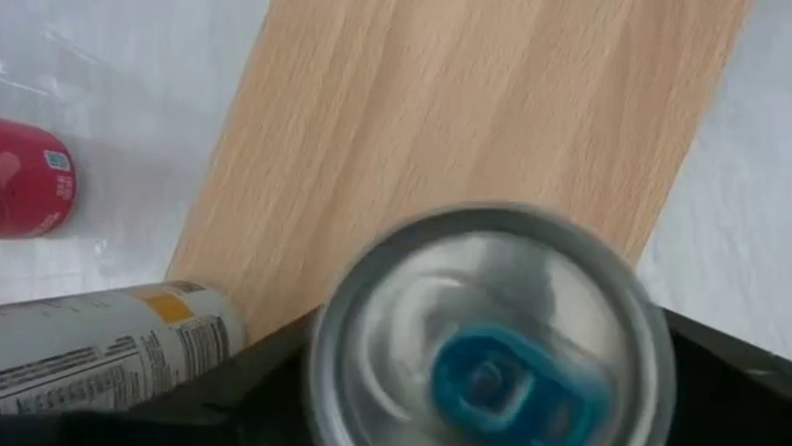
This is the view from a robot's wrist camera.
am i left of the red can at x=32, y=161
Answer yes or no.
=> No.
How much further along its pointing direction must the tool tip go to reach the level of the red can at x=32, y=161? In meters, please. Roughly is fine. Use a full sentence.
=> Ignoring sideways offset, the red can at x=32, y=161 is ahead of the fingertips along the gripper's axis by 0.13 meters.
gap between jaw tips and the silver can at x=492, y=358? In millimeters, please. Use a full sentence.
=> The straight-line distance between the gripper tips and the silver can at x=492, y=358 is 35 millimeters.
